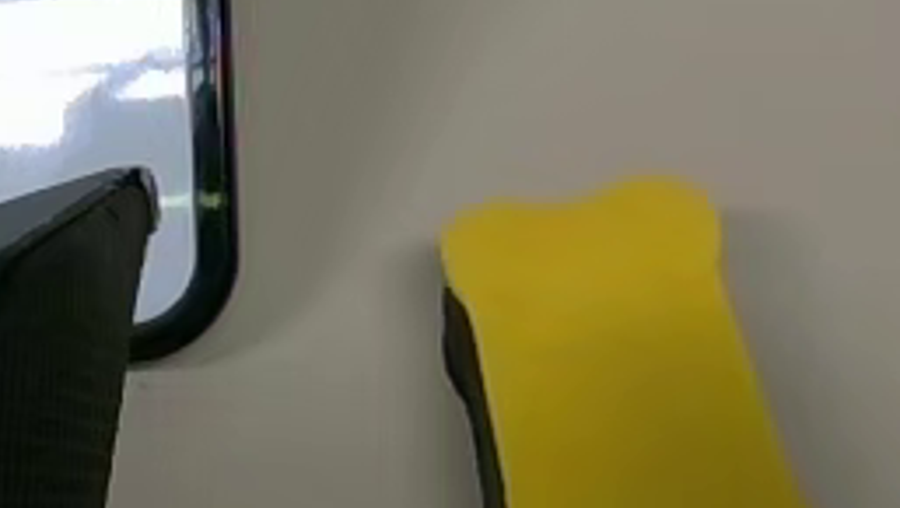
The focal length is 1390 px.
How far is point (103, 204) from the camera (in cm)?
9.4
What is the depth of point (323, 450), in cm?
18.1
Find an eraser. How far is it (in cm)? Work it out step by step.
Location: (642, 460)
Edge pixels: (486, 500), (787, 453)
Apparent size = √((787 - 486)² + (500 - 453)²) = 305 px
Real size ≈ 3.4 cm
Distance = focal length · real size / apparent size = 1390 · 3.4 / 305 = 15.5 cm
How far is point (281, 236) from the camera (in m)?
0.20
